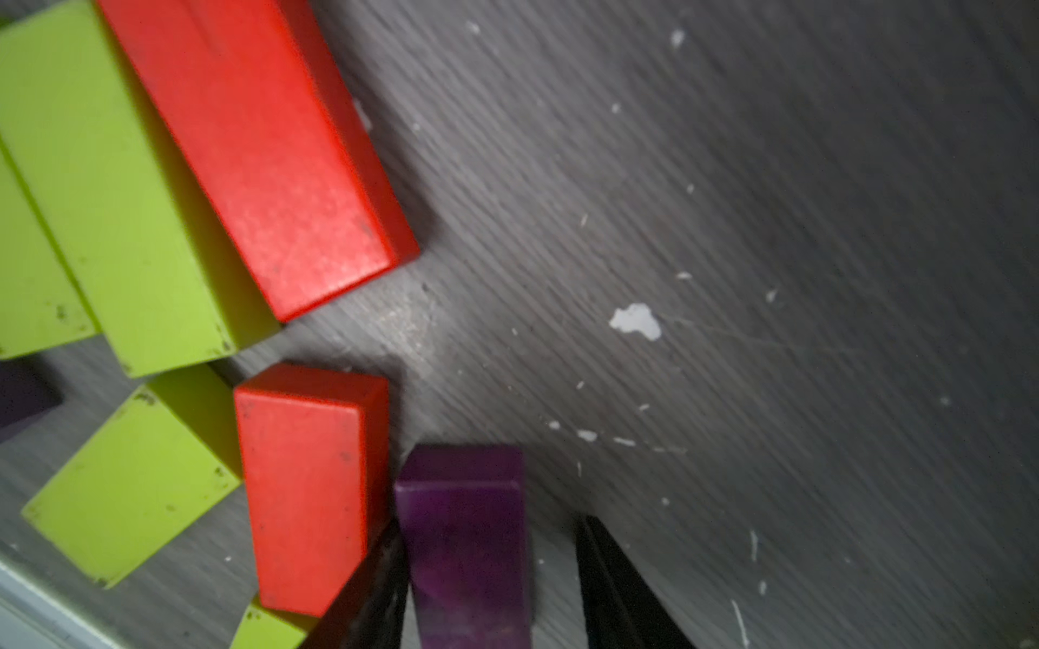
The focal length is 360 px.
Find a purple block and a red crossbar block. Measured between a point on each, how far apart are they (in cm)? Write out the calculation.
Purple block: pixel (460, 485), depth ≈ 7.7 cm
Red crossbar block: pixel (236, 68), depth ≈ 6.0 cm
Difference in the image plane ≈ 7.9 cm
Depth difference = 7.7 − 6.0 = 1.7 cm
Total distance = √(difference in the image plane² + depth difference²) = √(7.9² + 1.7²) = 8.1 cm
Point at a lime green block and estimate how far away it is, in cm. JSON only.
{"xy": [175, 298], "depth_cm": 7.2}
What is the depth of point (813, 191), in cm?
6.7
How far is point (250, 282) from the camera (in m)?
0.080
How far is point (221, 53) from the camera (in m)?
0.059
